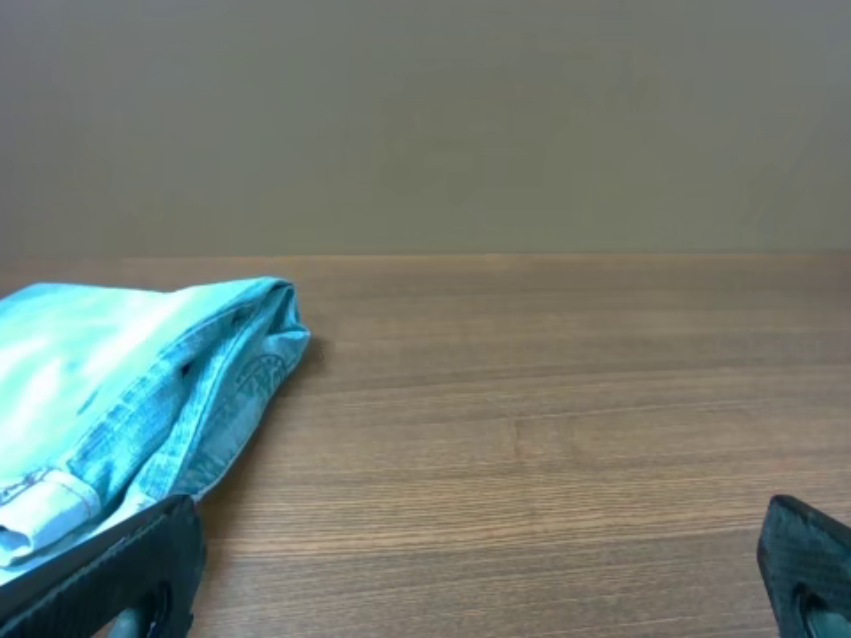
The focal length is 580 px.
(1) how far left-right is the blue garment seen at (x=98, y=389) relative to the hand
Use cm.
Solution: 21.9 to the left
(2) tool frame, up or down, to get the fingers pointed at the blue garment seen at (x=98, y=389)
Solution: down
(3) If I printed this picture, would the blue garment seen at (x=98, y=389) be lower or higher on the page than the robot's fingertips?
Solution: higher
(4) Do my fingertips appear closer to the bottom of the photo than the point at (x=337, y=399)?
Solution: yes
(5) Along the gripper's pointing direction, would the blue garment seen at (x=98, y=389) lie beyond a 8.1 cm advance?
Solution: yes
